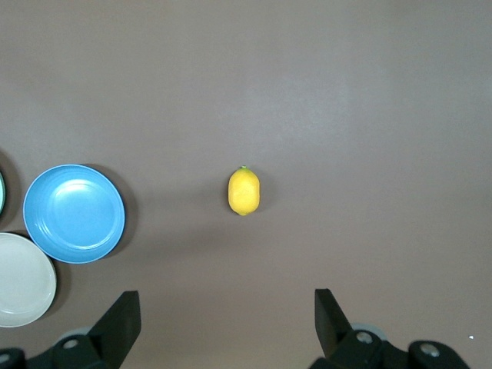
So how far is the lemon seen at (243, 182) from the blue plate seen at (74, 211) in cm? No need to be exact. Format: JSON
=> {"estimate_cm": 35}
